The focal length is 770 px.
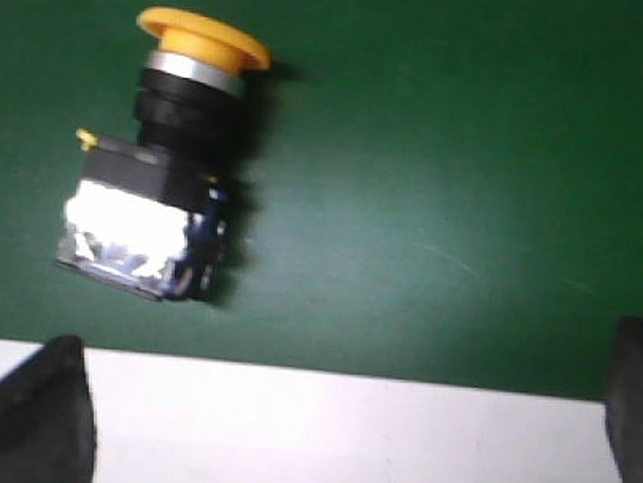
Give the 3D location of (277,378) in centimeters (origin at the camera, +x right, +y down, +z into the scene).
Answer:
(-1.7, 5.2, 30.0)

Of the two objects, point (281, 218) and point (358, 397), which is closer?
point (281, 218)

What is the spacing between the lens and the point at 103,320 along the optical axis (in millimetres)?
240

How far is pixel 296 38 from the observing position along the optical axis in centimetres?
23.8

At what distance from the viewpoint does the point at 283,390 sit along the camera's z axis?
299 mm

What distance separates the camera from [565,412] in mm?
275

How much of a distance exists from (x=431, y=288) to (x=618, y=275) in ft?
0.166

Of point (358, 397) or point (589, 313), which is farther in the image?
point (358, 397)

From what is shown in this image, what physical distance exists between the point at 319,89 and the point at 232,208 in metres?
0.045

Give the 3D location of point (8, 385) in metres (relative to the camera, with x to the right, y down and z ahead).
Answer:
(-0.039, 0.018, 0.100)

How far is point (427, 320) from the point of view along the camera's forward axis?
0.219 meters

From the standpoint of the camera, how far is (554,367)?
21.0 cm

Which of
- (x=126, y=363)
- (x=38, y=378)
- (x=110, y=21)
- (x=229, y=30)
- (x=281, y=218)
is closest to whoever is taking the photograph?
(x=38, y=378)

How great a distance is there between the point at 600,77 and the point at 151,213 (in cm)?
13.1

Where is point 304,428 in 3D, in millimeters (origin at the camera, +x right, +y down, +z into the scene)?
(-6, 69, 296)

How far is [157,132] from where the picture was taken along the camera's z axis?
8.35 inches

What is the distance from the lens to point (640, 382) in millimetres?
105

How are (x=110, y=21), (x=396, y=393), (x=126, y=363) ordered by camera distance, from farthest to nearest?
(x=126, y=363)
(x=396, y=393)
(x=110, y=21)

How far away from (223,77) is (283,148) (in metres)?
0.031

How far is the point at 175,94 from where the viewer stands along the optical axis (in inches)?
8.19

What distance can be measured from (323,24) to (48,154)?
9.7cm

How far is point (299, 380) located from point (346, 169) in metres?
0.102
